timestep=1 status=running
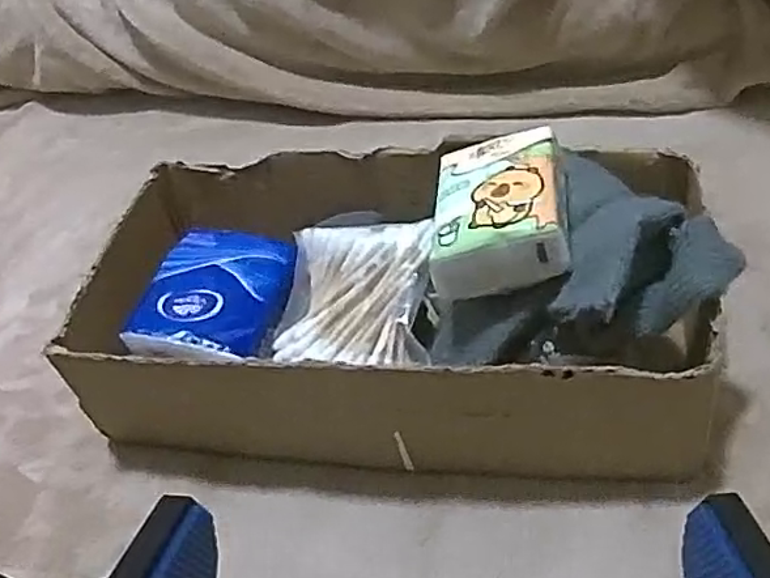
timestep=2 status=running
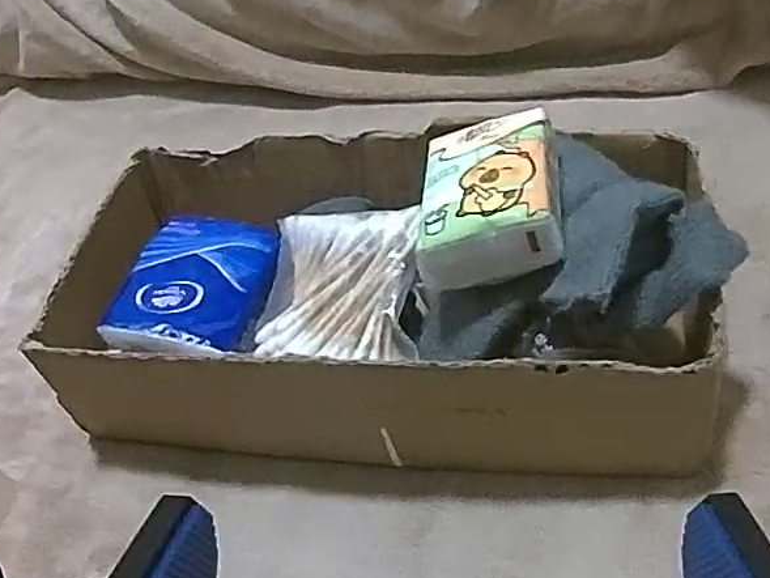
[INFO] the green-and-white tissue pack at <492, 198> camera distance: 10.1 in
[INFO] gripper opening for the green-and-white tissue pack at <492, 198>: 1.8 in
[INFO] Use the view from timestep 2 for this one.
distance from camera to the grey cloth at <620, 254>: 9.5 in
